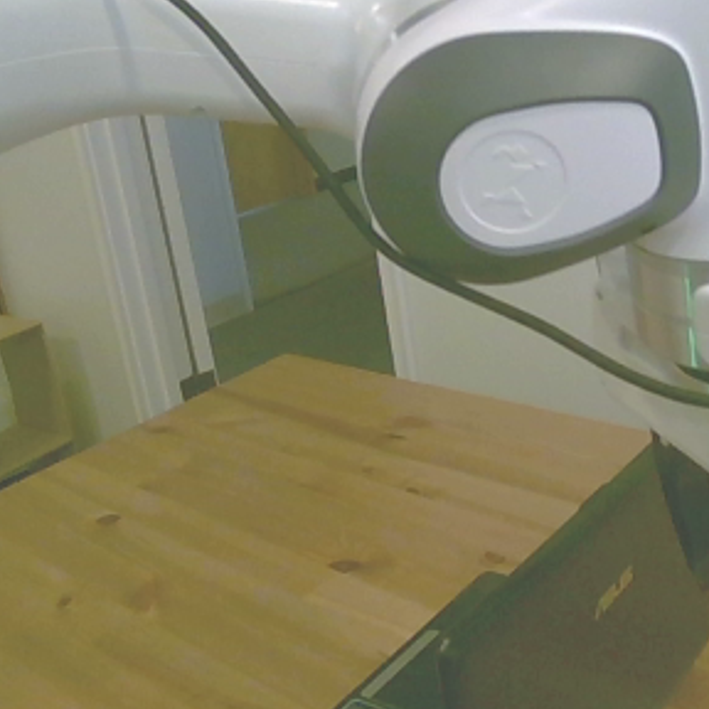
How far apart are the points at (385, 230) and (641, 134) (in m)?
0.087
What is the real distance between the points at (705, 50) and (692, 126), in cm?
2.4
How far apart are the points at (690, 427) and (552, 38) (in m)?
0.203
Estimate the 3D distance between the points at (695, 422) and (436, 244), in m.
0.168
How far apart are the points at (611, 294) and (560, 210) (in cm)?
14.9
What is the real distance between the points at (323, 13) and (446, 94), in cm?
13.2
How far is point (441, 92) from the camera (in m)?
0.288
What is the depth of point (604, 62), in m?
0.287
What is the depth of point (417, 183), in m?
0.297
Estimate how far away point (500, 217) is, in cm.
30.1
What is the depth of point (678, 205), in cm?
31.5
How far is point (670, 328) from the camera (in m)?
0.356
